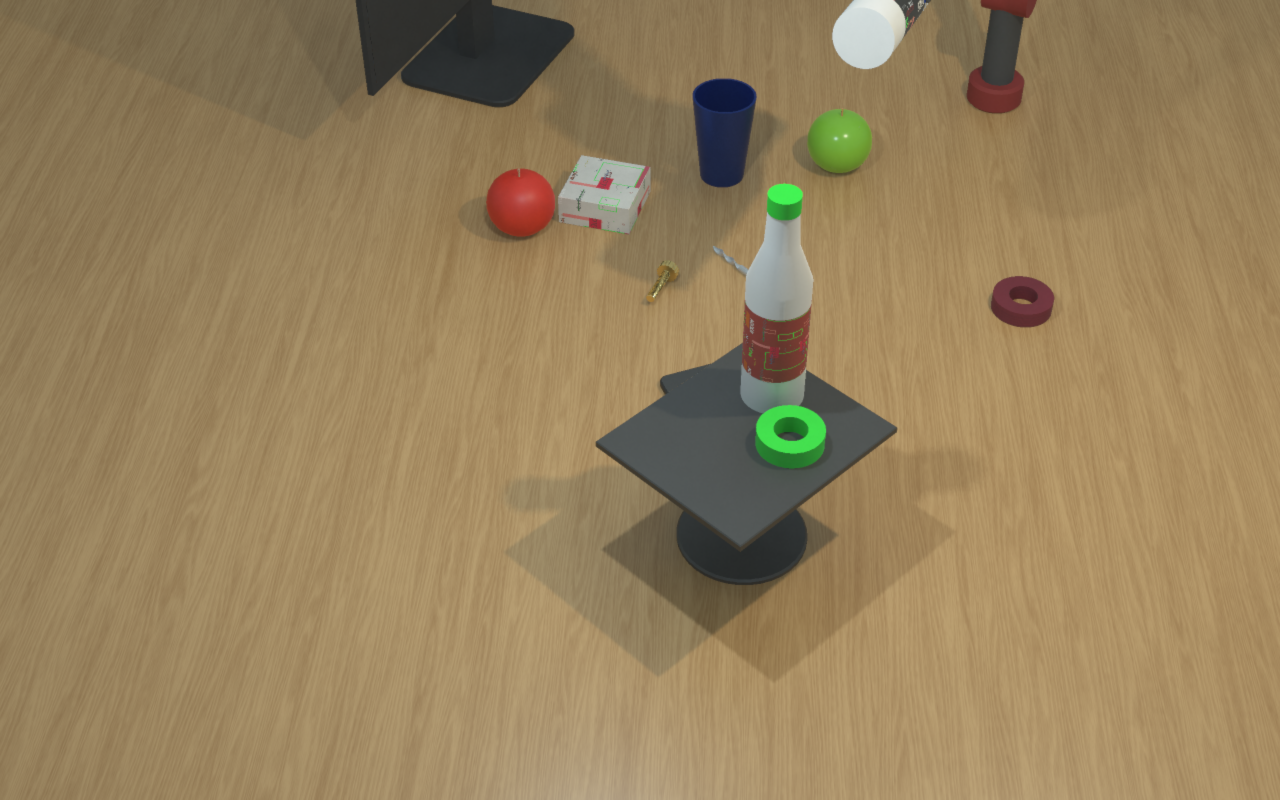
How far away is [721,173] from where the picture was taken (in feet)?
6.841

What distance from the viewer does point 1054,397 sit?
5.981 ft

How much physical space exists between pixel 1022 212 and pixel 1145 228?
0.144m

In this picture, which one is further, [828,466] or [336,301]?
[336,301]

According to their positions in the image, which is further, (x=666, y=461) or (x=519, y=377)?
(x=519, y=377)

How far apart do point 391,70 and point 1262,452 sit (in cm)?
108.9

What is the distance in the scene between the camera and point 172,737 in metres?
1.507

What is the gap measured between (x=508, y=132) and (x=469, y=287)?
0.314m

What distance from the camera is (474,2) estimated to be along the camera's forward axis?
225.2 centimetres

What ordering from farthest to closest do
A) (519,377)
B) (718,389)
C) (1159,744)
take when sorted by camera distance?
1. (519,377)
2. (718,389)
3. (1159,744)

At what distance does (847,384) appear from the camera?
1839 mm

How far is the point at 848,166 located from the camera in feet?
6.862

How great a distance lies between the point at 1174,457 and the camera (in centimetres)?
175.6

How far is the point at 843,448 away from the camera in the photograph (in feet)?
5.144

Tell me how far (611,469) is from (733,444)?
0.692 feet

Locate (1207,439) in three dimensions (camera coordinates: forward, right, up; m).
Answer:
(1.775, 0.587, -0.041)

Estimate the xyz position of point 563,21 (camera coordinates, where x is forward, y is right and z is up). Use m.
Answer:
(2.372, -0.106, 0.523)

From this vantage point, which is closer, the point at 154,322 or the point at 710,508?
the point at 710,508

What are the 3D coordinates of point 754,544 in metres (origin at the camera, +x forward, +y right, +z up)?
(1.660, 0.111, -0.140)

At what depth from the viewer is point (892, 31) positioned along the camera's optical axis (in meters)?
1.590

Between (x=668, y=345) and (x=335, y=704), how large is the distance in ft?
1.879

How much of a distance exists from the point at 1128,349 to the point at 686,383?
0.550 meters

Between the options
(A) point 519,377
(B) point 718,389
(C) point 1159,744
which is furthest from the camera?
(A) point 519,377
